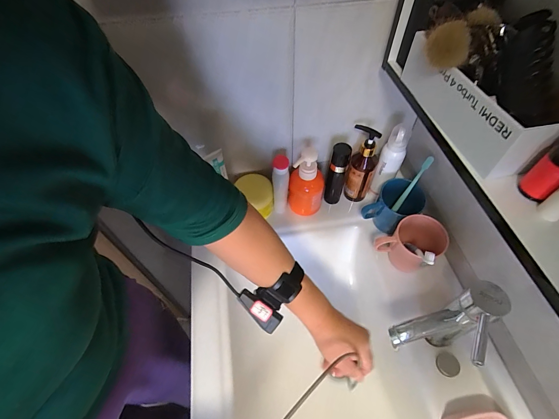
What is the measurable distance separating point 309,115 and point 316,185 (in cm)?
14.8

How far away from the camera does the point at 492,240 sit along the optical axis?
19.83 inches

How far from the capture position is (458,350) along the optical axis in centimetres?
48.4

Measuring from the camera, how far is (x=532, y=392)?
1.314 feet

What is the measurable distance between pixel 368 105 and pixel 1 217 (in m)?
0.546

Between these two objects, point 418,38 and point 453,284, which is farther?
point 453,284

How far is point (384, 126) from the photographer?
0.570m

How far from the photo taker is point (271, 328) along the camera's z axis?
0.414 meters

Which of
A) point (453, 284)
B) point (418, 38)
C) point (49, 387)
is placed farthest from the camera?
point (453, 284)

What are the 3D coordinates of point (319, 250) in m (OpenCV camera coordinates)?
(0.086, 0.089, 0.638)

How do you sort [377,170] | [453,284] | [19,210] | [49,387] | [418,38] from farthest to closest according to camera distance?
[377,170] → [453,284] → [418,38] → [49,387] → [19,210]

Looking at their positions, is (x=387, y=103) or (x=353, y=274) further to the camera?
(x=353, y=274)

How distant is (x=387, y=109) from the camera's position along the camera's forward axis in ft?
1.795

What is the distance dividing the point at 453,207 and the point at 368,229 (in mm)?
164

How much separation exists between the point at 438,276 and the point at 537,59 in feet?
1.266

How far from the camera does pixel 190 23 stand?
1.284 feet

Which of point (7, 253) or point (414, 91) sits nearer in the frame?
point (7, 253)

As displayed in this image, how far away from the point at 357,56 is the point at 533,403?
1.846 ft

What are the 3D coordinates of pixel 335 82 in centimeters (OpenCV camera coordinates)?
(10.2, -22.9, 53.3)

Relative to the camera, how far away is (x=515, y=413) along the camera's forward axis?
1.355 ft

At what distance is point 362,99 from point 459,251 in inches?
12.70

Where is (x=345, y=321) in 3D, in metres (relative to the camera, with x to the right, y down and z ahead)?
(0.098, 0.164, 0.432)

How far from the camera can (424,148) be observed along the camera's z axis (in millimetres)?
570
